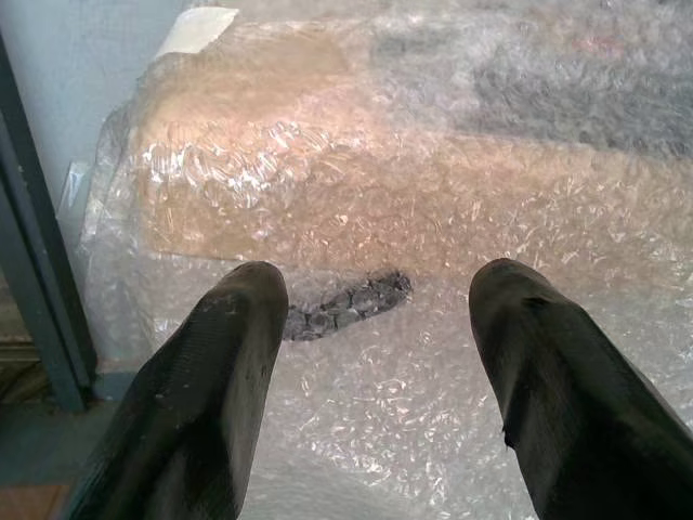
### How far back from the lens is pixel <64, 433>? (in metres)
0.864 metres or so.

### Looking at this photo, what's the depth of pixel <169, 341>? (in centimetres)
Its depth is about 7.0 centimetres.

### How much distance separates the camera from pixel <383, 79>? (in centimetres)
That's 17.4 centimetres.

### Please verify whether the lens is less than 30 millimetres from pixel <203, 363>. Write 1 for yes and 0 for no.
0

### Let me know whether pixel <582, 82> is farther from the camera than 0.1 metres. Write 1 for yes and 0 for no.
1

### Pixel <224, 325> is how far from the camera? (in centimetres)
7.0 centimetres from the camera.

